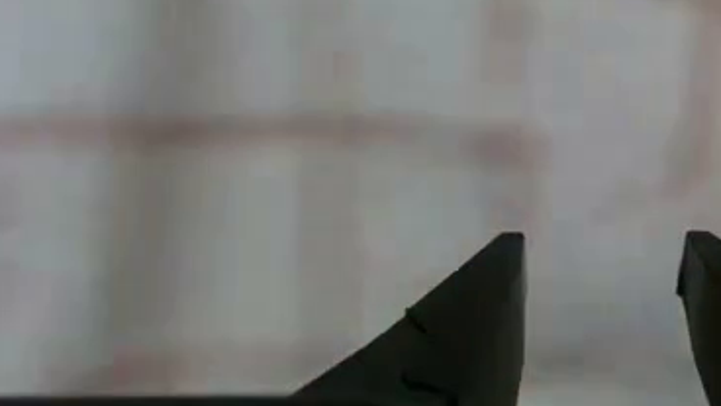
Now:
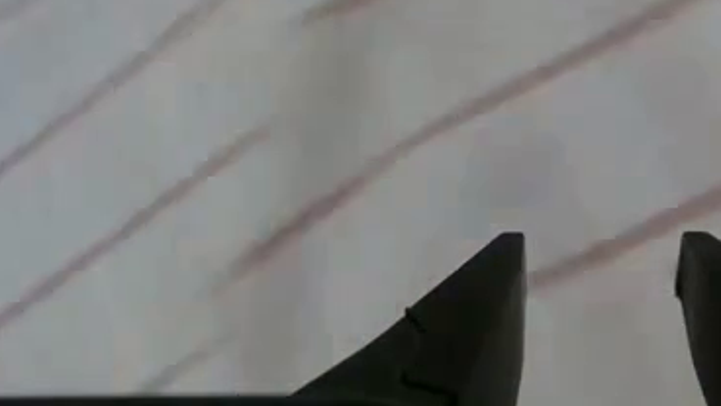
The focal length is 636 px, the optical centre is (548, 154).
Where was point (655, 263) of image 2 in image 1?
out of view
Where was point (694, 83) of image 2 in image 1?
out of view
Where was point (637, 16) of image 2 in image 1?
out of view
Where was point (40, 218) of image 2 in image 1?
out of view
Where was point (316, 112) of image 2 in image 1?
out of view
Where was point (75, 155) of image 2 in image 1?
out of view
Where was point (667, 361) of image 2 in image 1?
out of view
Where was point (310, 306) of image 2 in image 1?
out of view
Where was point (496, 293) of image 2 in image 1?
on the gripper
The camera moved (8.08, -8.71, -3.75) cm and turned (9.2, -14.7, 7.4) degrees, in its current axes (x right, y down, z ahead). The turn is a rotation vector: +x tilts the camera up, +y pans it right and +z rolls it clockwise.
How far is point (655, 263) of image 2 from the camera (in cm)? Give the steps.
Same point in image 1: out of view, so can't triangulate
Depth ≈ 20.5 cm
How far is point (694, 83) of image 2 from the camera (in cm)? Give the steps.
Same point in image 1: out of view, so can't triangulate
Depth ≈ 21.2 cm
